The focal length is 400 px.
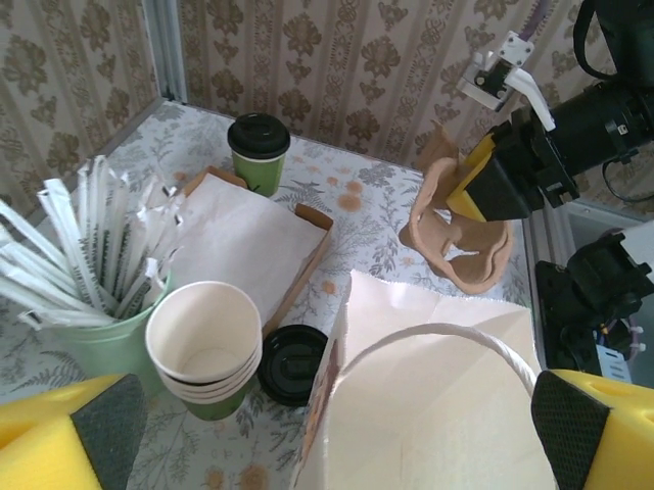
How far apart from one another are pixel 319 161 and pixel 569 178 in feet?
1.577

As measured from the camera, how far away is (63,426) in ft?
0.225

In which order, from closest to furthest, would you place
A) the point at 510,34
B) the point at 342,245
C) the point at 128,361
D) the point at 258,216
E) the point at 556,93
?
the point at 510,34 < the point at 128,361 < the point at 258,216 < the point at 342,245 < the point at 556,93

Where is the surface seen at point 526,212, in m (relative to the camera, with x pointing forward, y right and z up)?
(0.323, 0.160, 0.027)

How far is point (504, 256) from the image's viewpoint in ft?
1.114

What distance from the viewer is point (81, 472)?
7.3 centimetres

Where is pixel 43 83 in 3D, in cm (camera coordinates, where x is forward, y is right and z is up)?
(52.8, -38.5, 21.8)

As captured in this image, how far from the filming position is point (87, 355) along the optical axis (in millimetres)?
332

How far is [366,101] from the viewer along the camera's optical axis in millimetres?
744

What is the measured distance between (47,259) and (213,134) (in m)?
0.445

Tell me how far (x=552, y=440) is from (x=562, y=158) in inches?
10.74

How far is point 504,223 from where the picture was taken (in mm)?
354

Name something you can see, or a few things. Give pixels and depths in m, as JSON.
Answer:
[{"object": "green holder", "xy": [108, 347], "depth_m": 0.324}, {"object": "loose black lid", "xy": [296, 362], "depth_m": 0.455}, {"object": "takeout coffee", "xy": [259, 151], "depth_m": 0.542}]

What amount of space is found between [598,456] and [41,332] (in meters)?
0.534

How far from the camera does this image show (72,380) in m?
0.420

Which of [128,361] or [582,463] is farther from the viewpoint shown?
[128,361]

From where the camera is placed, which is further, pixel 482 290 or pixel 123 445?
pixel 482 290

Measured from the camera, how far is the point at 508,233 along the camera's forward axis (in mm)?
351
